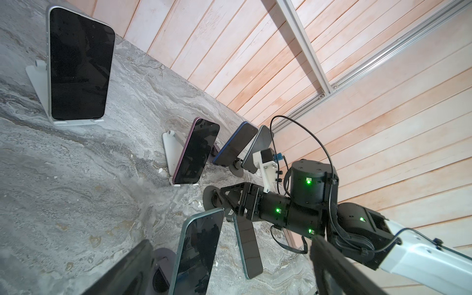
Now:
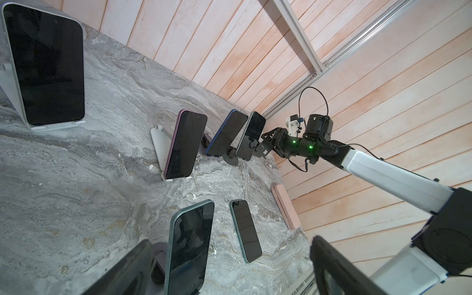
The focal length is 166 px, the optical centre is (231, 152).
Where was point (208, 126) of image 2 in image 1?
[218, 136]
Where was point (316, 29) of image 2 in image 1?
[327, 53]
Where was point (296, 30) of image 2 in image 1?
[308, 52]
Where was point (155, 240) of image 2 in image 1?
[159, 245]
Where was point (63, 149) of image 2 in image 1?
[80, 145]
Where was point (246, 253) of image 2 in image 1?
[247, 268]
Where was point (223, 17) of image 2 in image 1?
[240, 34]
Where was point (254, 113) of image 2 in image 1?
[263, 126]
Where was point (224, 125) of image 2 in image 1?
[234, 136]
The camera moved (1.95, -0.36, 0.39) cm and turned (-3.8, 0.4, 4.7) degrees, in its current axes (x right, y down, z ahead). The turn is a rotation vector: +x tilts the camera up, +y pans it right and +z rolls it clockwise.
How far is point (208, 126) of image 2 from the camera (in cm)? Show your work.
In image 1: (218, 136)
Lens distortion: small
Without the rotation = (218, 136) rotated by (3.8, -0.4, -4.7) degrees = (215, 126)
Parallax in x = 215 − 208 = 7 px, too small to triangulate
Depth ≈ 58.3 cm
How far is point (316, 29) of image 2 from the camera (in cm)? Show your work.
In image 1: (327, 53)
Lens distortion: small, but non-square pixels can throw off triangulation
Depth ≈ 63.9 cm
